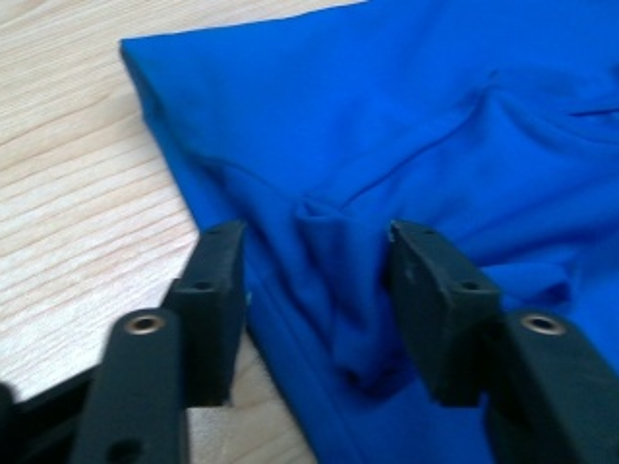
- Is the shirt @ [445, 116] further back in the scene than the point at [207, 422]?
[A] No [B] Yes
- [B]
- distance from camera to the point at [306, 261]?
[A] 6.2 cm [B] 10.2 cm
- [B]
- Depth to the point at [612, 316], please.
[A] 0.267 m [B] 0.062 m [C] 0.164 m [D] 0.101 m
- [D]
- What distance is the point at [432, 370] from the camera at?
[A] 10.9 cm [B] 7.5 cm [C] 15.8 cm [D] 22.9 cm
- [B]
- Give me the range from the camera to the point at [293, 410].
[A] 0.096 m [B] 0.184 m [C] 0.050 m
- [A]
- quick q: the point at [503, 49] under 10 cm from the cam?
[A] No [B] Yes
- [A]
